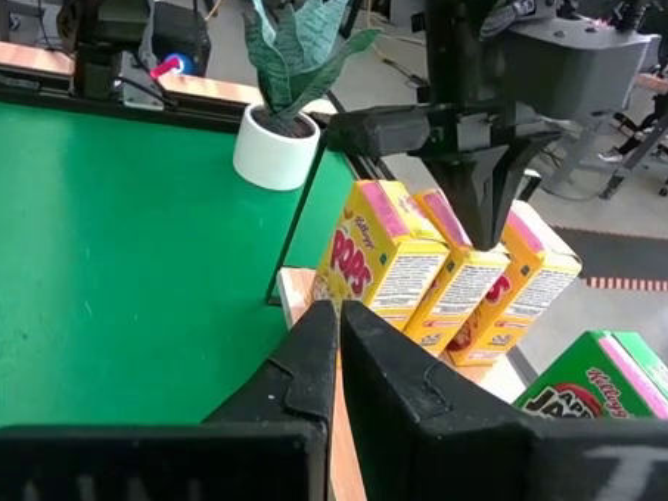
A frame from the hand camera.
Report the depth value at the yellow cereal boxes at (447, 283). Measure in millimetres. Approximately 323 millimetres.
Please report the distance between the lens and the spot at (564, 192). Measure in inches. 146.4 inches from the camera.
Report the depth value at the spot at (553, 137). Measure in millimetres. It's roughly 287 millimetres from the lens.
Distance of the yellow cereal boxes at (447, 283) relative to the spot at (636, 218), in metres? About 4.096 metres, straight-line.
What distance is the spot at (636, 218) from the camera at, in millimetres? Looks like 3770 millimetres.
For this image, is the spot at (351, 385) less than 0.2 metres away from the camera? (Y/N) Y
